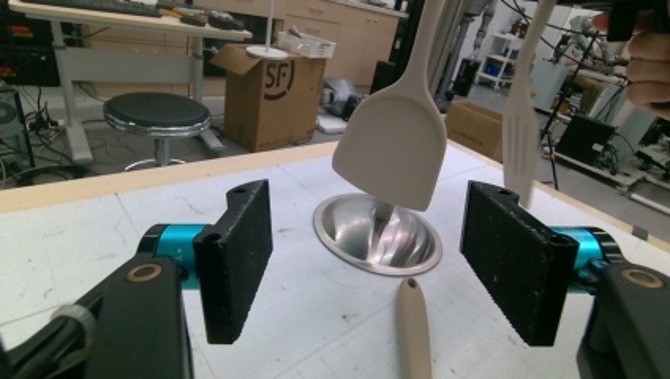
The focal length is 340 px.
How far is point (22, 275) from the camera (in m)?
0.254
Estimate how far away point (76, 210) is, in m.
0.324
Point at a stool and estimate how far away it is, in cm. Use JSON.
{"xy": [161, 116], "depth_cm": 108.0}
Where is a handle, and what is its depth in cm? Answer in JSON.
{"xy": [413, 318], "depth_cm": 27.2}
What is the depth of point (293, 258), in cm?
32.8
